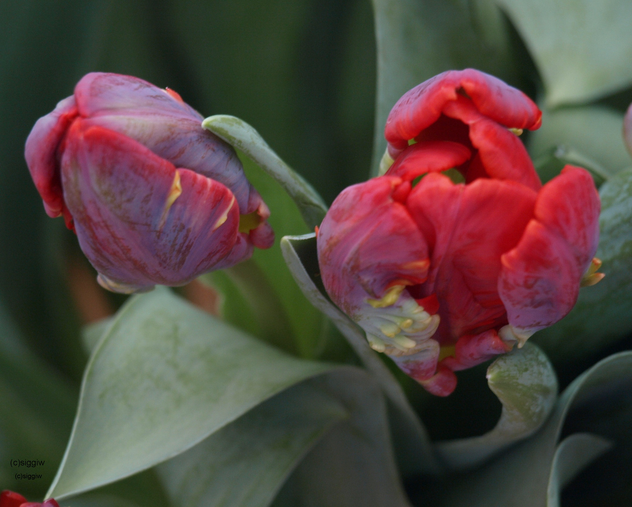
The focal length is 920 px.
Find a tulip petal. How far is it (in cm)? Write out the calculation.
Pixel: (163, 129)
Edge pixels: (82, 78), (261, 201)
Apparent size = √((261 − 82)² + (201 − 78)²) = 217 px
Actual size ≈ 5.6 cm
Depth = focal length × actual size ÷ apparent size = 920 × 5.6 ÷ 217 = 23.7 cm
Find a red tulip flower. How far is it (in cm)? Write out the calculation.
Pixel: (459, 233)
Edge pixels: (414, 377), (505, 84)
Apparent size = √((505 − 414)² + (377 − 84)²) = 307 px
Actual size ≈ 7.4 cm
Depth = focal length × actual size ÷ apparent size = 920 × 7.4 ÷ 307 = 22.2 cm
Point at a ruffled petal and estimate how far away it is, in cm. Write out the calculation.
Pixel: (144, 211)
Edge pixels: (63, 155), (219, 262)
Apparent size = √((219 − 63)² + (262 − 155)²) = 189 px
Actual size ≈ 4.7 cm
Depth = focal length × actual size ÷ apparent size = 920 × 4.7 ÷ 189 = 22.9 cm
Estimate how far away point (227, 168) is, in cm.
24.7
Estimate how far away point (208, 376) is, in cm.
30.1
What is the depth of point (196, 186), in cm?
22.9
